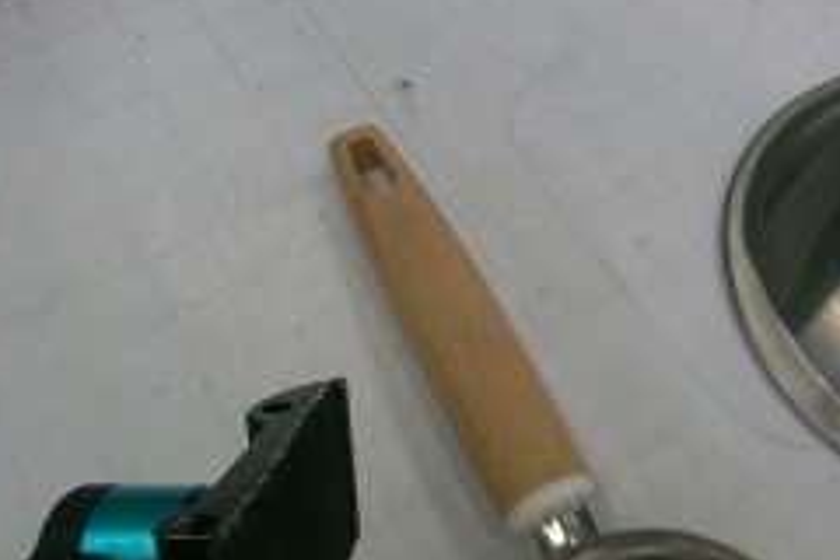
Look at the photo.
narrower than 0.9 cm, the wooden handle? Reply YES or NO.
NO
